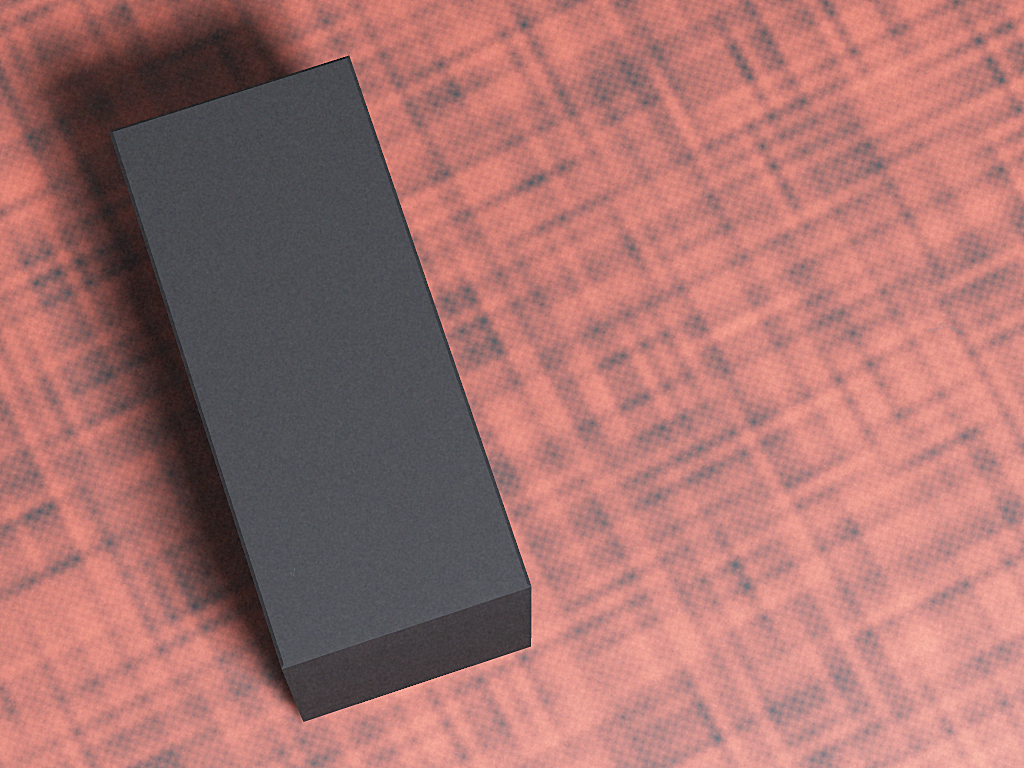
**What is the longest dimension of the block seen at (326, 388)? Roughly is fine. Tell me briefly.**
That's around 4 inches.

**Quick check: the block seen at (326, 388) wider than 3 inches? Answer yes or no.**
No.

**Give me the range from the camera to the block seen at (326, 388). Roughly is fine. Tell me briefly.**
I'd estimate 21 inches.

